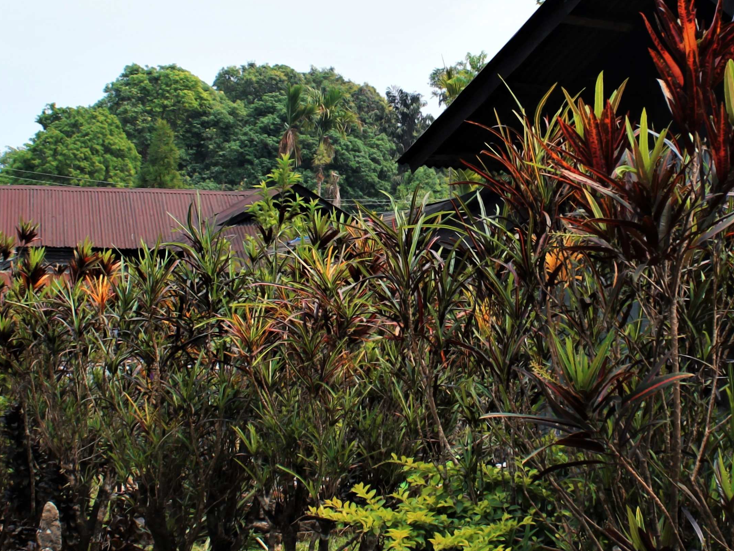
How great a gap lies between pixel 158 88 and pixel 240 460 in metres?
70.3

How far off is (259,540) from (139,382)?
1.55 m

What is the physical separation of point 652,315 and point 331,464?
240 cm

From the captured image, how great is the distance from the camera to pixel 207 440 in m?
6.78

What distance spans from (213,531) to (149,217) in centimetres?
3524

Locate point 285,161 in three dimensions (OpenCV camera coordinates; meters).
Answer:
(-0.86, -1.24, 11.73)

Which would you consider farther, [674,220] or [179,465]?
[179,465]

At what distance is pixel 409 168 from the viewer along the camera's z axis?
9.22 metres

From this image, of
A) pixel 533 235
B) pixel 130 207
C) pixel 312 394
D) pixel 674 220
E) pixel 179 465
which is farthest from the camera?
pixel 130 207

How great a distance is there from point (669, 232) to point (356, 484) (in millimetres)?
2941

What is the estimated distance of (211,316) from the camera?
23.4ft

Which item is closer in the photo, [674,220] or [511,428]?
[674,220]

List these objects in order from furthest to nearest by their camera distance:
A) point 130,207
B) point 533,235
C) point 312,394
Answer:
point 130,207
point 312,394
point 533,235

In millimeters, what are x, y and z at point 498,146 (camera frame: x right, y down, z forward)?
(1044, -1019, 8491)

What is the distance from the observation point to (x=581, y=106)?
3.51m

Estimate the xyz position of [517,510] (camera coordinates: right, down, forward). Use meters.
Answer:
(0.58, 0.89, 4.13)

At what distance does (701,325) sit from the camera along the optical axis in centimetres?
369

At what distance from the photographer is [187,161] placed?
72.0 m

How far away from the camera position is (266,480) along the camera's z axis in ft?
19.4

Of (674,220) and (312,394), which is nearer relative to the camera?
(674,220)

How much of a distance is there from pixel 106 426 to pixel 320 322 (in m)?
2.26

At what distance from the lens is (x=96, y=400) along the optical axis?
8.47 m

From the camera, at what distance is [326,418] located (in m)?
5.64
